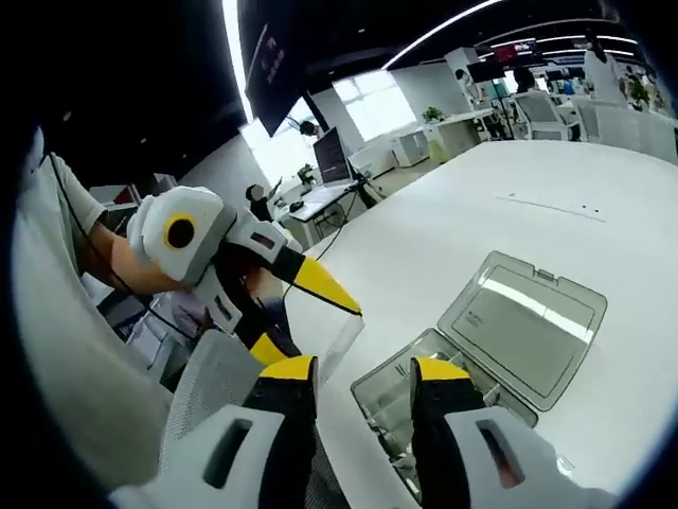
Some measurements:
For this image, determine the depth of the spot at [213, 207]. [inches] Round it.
6 in
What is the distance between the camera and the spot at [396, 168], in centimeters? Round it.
466 cm
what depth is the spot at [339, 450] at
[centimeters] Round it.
19 cm
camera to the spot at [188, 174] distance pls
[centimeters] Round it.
310 cm
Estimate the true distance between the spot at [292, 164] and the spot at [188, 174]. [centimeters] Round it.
209 cm
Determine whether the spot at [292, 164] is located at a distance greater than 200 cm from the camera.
yes
